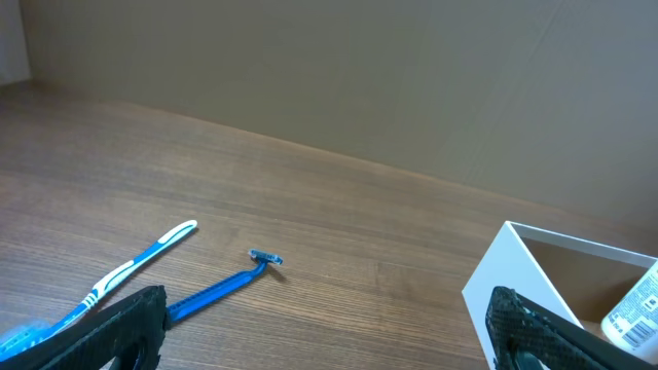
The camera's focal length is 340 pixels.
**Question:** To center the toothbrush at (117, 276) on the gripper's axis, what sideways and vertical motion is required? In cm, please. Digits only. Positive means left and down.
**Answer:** 17.8, 11.9

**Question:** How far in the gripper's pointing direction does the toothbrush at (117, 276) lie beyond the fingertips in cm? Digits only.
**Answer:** 14.5

